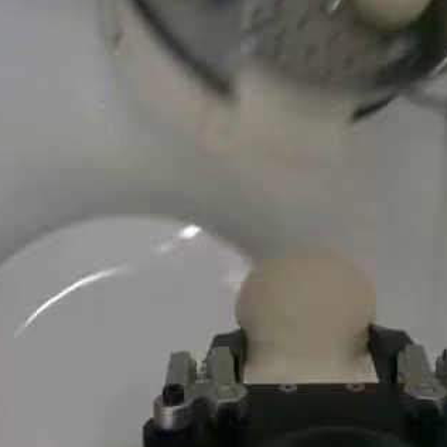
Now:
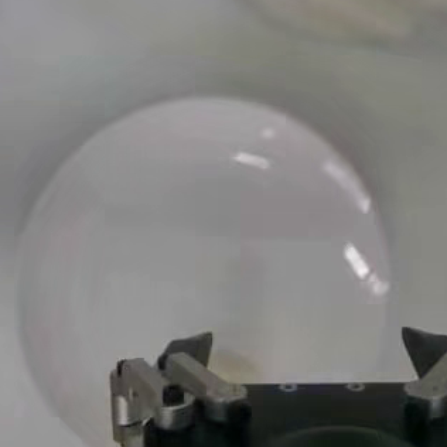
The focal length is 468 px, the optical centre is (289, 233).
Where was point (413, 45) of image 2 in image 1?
[315, 155]
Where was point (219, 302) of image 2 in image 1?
[133, 399]
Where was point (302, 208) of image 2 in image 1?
[212, 306]
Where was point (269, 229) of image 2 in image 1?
[181, 328]
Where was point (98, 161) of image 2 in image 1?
[13, 275]
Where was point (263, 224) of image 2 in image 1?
[176, 323]
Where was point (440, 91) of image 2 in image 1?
[341, 193]
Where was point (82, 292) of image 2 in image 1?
out of view
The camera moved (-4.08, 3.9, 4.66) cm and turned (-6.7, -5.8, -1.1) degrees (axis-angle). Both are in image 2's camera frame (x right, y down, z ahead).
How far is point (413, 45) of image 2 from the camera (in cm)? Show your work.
Same point in image 1: (315, 155)
Lens distortion: small
Corrected for the turn = (315, 155) rotated by (6.7, 5.8, 1.1) degrees = (366, 97)
Disparity in y = 97 - 45 = 52 px
Pixels from centre = 97 - 233 = -136 px
Depth = (focal length * move down - pixels from centre * move ahead) / disparity = (468 * 3.9 - (-136) * 4.66) / 52 = (1825.2 - (-633.76)) / 52 = 2458.96 / 52 = 47.3 cm
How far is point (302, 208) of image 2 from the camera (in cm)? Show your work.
Same point in image 1: (212, 306)
Lens distortion: small
Corrected for the turn = (212, 306) rotated by (6.7, 5.8, 1.1) degrees = (260, 249)
Disparity in x = 260 - 302 = -42 px
Pixels from centre = 260 - 289 = -29 px
Depth = (focal length * move right - pixels from centre * move ahead) / disparity = (468 * (-4.08) - (-29) * 4.66) / (-42) = (-1909.44 - (-135.14)) / (-42) = -1774.3 / (-42) = 42.2 cm
